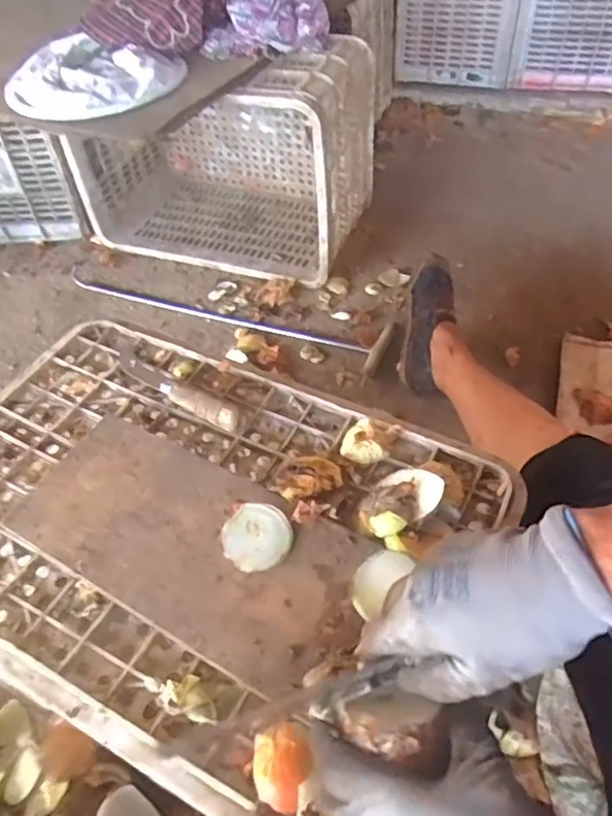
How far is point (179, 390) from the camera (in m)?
0.601
